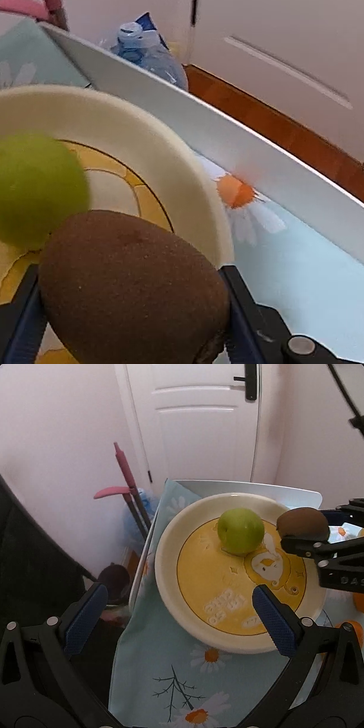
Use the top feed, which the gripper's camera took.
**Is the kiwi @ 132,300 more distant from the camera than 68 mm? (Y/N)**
Y

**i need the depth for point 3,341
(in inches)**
2.8 in

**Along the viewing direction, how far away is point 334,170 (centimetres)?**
116.4 cm

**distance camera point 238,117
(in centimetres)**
124.6 cm

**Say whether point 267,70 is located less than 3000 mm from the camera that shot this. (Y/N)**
Y

